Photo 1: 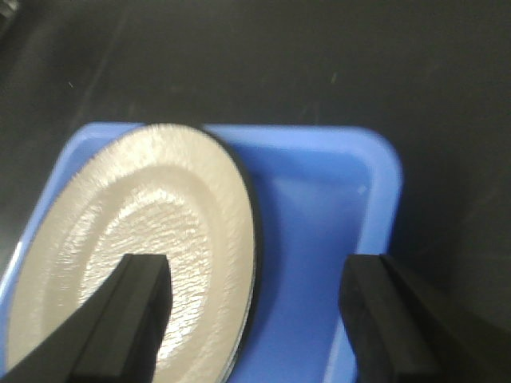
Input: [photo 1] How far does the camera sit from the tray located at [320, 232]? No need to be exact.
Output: Approximately 25 centimetres.
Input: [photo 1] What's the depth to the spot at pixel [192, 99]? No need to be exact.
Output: Approximately 37 centimetres.
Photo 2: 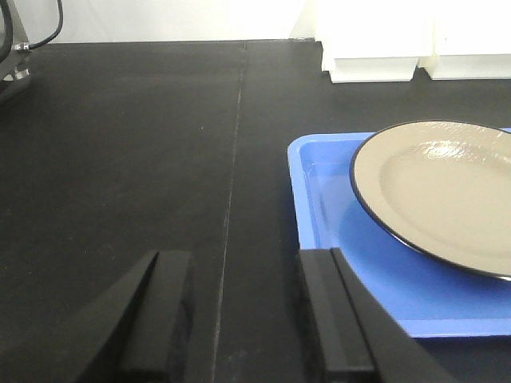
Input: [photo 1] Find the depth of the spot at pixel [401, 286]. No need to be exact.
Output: Approximately 9 centimetres.
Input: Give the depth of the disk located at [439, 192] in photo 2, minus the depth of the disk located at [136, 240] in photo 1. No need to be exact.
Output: 13 centimetres.
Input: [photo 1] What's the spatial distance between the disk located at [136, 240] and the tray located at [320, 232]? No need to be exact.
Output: Approximately 14 centimetres.
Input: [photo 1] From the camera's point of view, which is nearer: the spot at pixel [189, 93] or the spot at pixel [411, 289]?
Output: The spot at pixel [411, 289].
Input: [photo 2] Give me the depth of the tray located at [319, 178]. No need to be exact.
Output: Approximately 47 centimetres.
